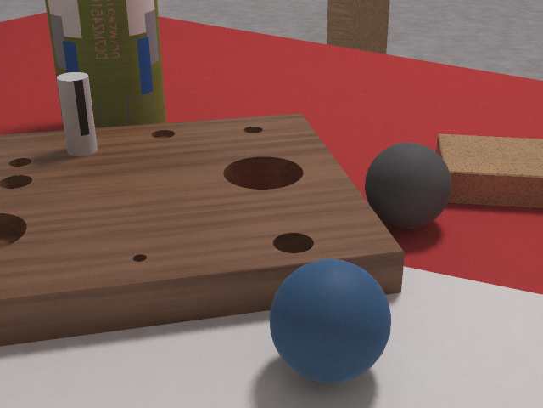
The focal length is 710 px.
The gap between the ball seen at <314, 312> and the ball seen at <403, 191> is 0.081 m.
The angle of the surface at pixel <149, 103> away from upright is 0°.
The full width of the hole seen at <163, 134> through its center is 0.013 m.
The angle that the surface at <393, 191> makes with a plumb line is 14°.
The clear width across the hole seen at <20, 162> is 0.011 m.
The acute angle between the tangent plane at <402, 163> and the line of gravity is 53°.
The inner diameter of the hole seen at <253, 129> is 0.011 m.
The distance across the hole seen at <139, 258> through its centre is 0.006 m.
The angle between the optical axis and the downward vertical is 63°.
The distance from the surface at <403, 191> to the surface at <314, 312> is 0.120 m.
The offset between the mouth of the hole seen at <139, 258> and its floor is 0.003 m.
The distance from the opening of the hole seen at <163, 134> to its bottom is 0.004 m.
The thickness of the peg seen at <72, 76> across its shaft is 0.016 m.
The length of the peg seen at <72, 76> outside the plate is 0.041 m.
